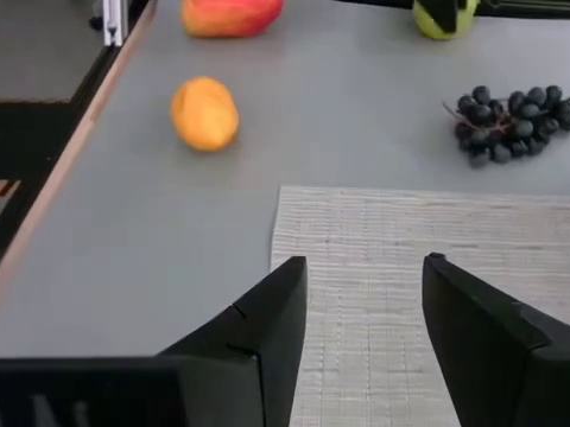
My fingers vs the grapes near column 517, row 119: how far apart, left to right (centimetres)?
right: 15.7cm

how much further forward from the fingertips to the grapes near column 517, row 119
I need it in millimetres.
269mm

